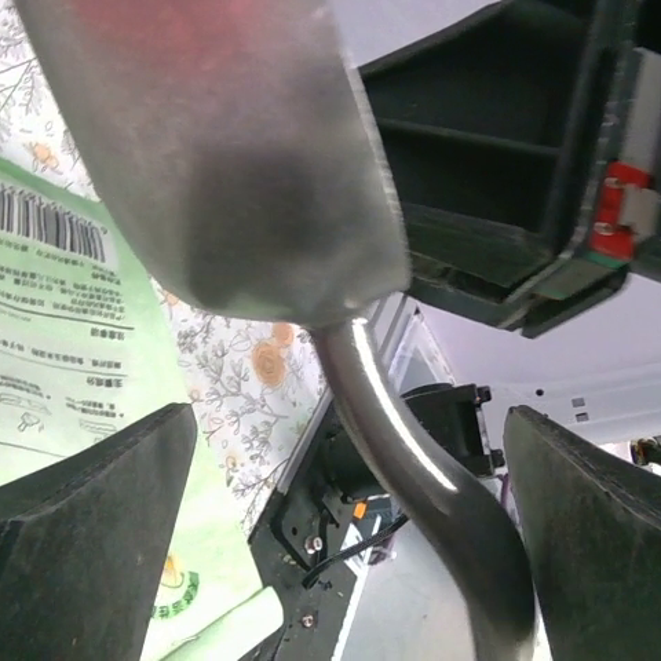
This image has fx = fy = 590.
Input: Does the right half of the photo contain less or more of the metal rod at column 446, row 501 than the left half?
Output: more
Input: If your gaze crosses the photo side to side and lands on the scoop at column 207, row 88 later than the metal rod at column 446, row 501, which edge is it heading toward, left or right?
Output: left
